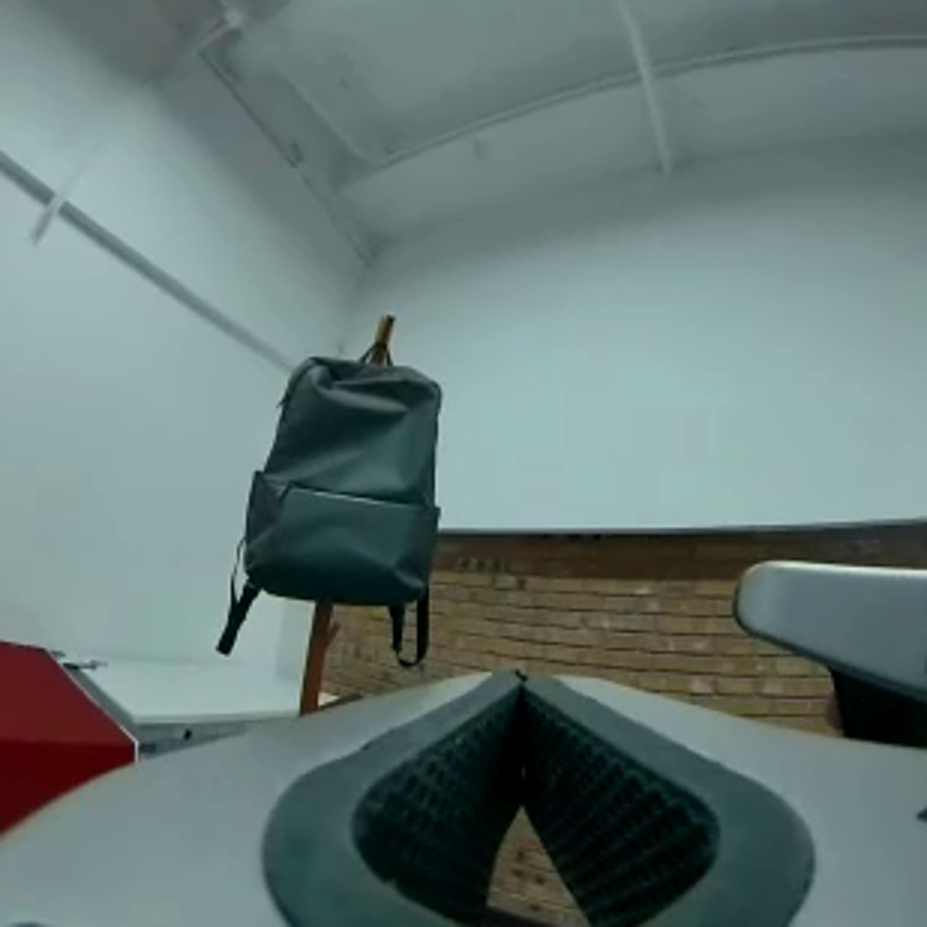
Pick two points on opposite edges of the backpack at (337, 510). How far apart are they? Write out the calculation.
Real size ≈ 31.3 cm
Edges: (249, 493), (437, 530)
Apparent size = √((437 - 249)² + (530 - 493)²) = 192 px
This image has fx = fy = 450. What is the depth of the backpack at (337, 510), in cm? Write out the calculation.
Distance = focal length · real size / apparent size = 450 · 31.3 / 192 = 73.4 cm
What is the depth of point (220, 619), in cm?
160.8
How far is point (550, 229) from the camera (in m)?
2.016
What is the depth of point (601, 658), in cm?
140.0
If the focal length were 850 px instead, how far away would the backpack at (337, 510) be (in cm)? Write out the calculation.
Distance = focal length · real size / apparent size = 850 · 31.3 / 192 = 138.6 cm
